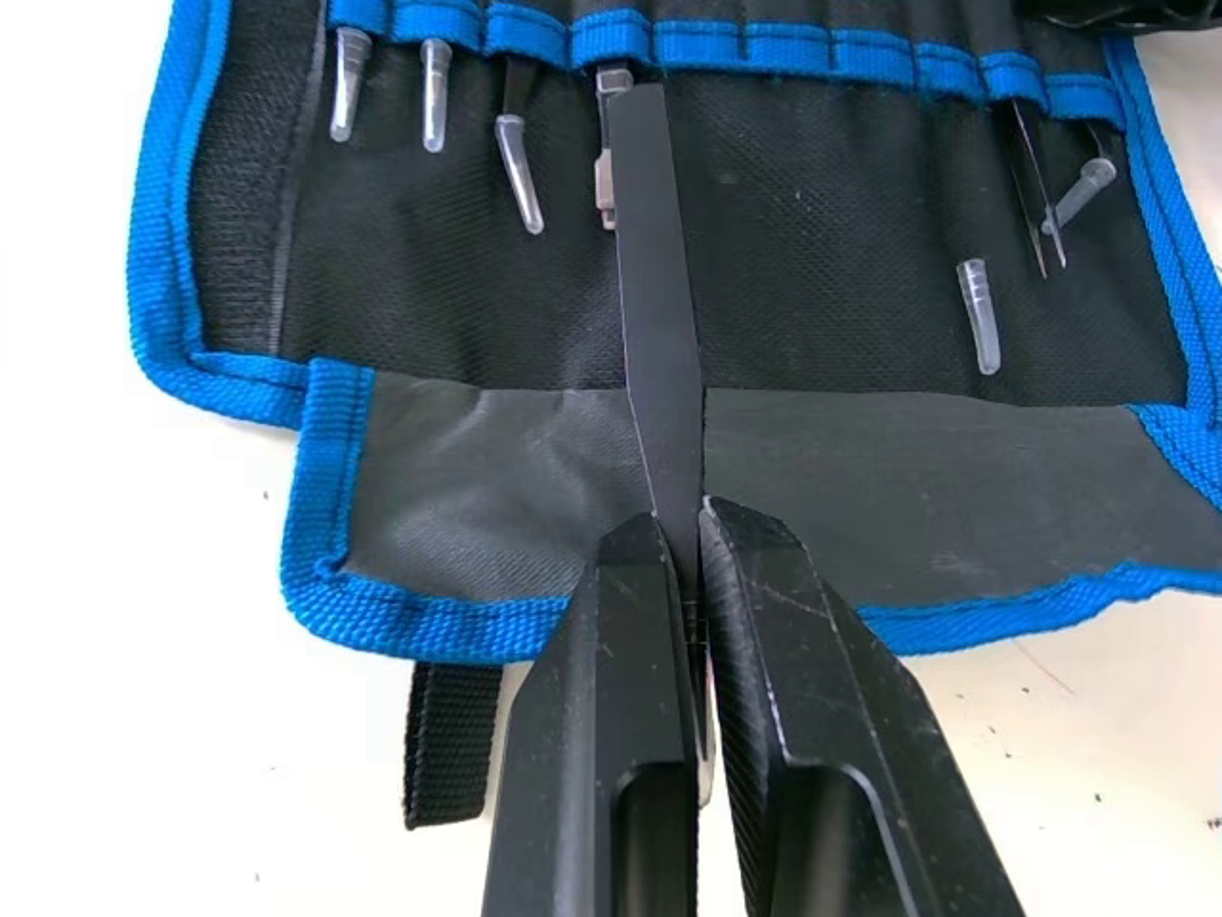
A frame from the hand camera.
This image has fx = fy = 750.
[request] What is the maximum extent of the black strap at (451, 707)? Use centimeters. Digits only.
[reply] 2.4
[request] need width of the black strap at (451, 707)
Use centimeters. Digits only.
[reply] 1.3
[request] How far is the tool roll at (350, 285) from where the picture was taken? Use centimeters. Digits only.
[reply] 12.9
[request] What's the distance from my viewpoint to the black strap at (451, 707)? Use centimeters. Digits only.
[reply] 11.2
